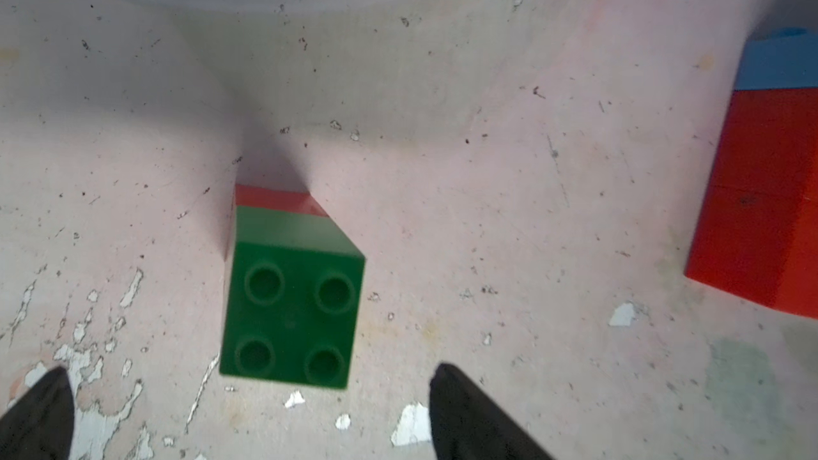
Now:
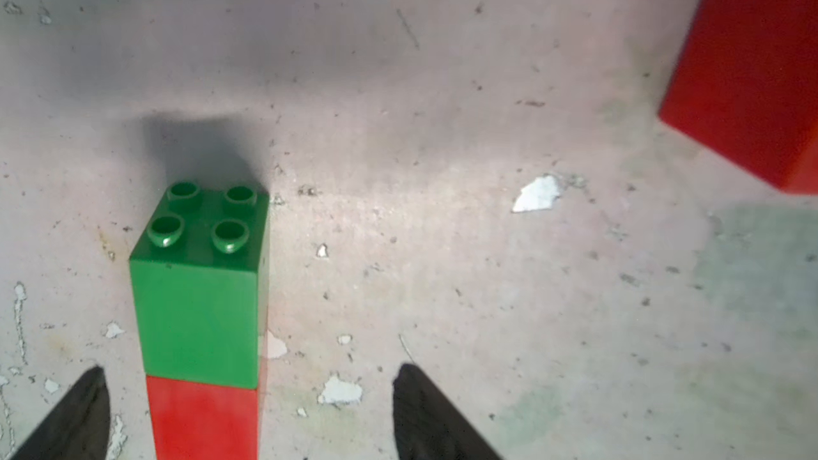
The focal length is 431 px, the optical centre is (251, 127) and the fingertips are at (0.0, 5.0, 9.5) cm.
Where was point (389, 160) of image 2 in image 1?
[543, 275]
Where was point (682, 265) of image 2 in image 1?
[699, 379]
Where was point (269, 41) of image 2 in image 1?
[489, 184]
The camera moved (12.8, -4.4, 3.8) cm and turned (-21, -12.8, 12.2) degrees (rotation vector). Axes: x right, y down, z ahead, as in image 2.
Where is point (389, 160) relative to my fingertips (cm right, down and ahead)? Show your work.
Same point in image 1: (543, 275)
Lens distortion: small
Without the rotation = (543, 275) rotated by (21, 12.8, -12.2) degrees = (710, 39)
Parallax in x = 710 - 389 = 321 px
Pixels from centre = 710 - 251 = 459 px
Depth = (focal length · move right - pixels from centre · move ahead) / parallax = (431 · 12.8 - 459 · 3.8) / 321 = (5516.8 - 1744.2) / 321 = 3772.6 / 321 = 11.8 cm
Right of the camera = (x - centre x) · depth / focal length = (389 - 251) · 11.8 / 431 = 3.8 cm
Down from the camera = (y - centre y) · depth / focal length = (160 - 127) · 11.8 / 431 = 0.9 cm
From the fingertips = (right, down, depth) - fingertips = (3.8, 0.9, 11.8) - (0.0, 5.0, 9.5) = (3.8, -4.1, 2.3) cm
If I closed now, would that point be between the fingertips? no
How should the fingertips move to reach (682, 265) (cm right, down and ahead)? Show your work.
Same point in image 1: (699, 379)
Lens distortion: small
Without the rotation = (699, 379) rotated by (21, 12.8, -12.2) degrees = (924, 120)
Parallax in x = 924 - 682 = 242 px
Pixels from centre = 924 - 251 = 673 px
Depth = (focal length · move right - pixels from centre · move ahead) / parallax = (431 · 12.8 - 673 · 3.8) / 242 = (5516.8 - 2557.4) / 242 = 2959.4 / 242 = 12.2 cm
Right of the camera ≈ 12.3 cm
Down from the camera ≈ 3.6 cm
From the fingertips = (right, down, depth) - fingertips = (12.3, 3.6, 12.2) - (0.0, 5.0, 9.5) = (12.3, -1.4, 2.7) cm
If I closed now, would that point be between the fingertips? no
